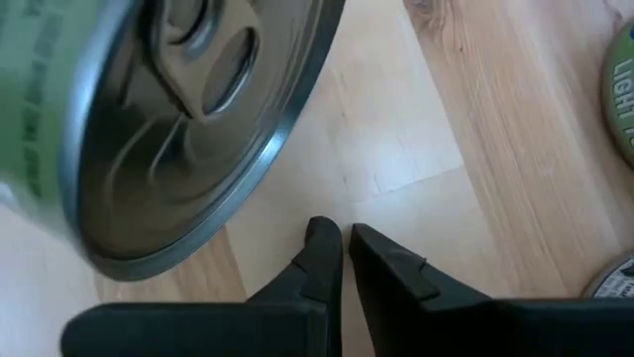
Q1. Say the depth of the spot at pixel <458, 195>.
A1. 11.3 cm

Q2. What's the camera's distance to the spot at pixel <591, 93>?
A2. 12.0 cm

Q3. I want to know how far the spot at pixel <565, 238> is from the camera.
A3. 11.4 cm

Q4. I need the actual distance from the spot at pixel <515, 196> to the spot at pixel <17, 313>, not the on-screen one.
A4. 17.0 cm

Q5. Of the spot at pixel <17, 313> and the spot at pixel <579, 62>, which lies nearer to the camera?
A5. The spot at pixel <17, 313>

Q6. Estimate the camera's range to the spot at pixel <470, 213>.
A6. 11.3 cm

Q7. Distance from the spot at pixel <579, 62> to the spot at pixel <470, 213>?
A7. 7.3 cm

